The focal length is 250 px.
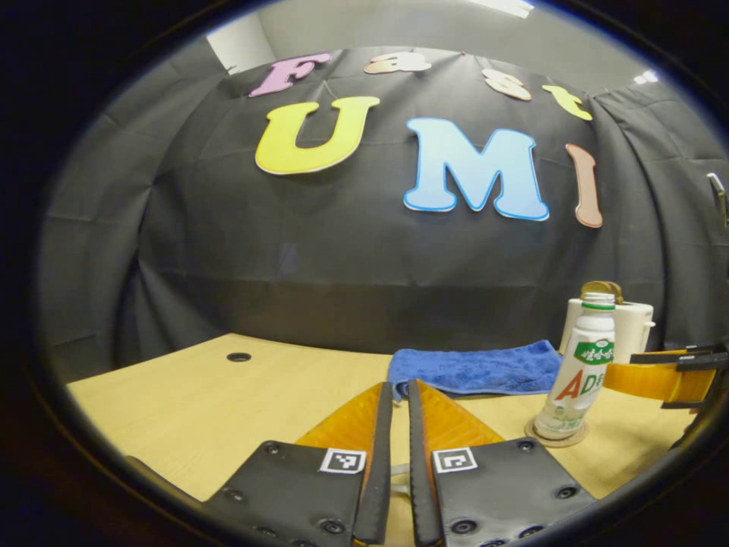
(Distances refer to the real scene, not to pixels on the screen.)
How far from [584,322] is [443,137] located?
61.2 cm

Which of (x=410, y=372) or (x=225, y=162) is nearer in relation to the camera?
(x=410, y=372)

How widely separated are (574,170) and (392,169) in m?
0.576

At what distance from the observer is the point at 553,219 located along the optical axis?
19.74 inches

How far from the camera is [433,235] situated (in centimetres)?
55.6

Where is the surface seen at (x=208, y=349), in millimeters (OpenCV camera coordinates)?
(-404, 208, 500)

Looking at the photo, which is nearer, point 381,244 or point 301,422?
point 301,422

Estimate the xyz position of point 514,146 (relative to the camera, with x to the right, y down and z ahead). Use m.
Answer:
(0.406, -0.421, 0.509)

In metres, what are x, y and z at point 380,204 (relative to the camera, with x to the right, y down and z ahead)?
(0.034, -0.189, 0.574)

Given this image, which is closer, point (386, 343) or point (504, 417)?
point (504, 417)

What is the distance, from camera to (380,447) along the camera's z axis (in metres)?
0.068

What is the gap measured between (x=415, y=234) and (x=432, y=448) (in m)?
0.536

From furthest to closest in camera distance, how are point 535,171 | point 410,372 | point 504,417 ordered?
1. point 535,171
2. point 410,372
3. point 504,417

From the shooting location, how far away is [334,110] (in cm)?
59.0

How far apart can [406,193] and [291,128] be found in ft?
1.403

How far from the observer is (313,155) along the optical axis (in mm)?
579

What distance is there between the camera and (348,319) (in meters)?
0.594

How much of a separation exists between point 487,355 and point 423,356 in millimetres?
145

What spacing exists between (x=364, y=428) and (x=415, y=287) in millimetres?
498

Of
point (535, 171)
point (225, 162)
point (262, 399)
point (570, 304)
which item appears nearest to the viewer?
point (262, 399)

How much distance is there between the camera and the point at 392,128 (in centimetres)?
56.6

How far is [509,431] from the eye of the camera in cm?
21.6

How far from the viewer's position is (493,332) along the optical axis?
53.9cm
